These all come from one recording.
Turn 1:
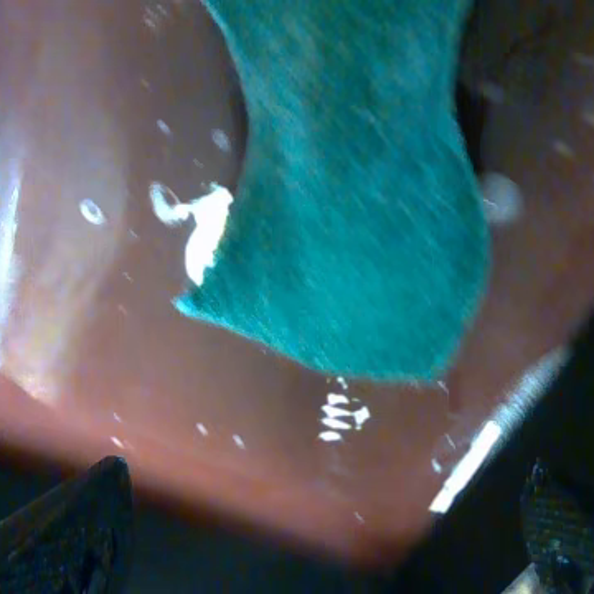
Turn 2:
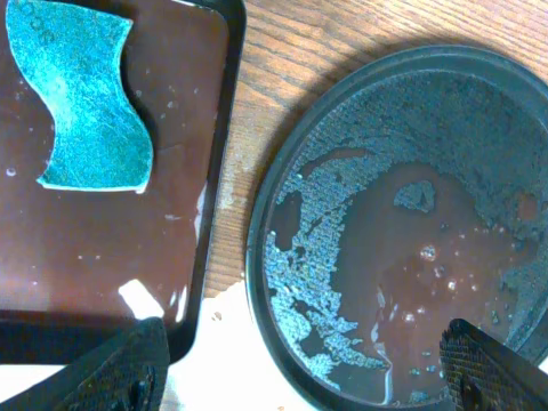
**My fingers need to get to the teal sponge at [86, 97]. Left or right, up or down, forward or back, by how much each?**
14.0 cm to the left / 3.1 cm up / 17.1 cm forward

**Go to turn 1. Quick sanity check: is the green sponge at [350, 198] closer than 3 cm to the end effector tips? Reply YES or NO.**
NO

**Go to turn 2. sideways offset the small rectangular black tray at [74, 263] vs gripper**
17.2 cm to the left

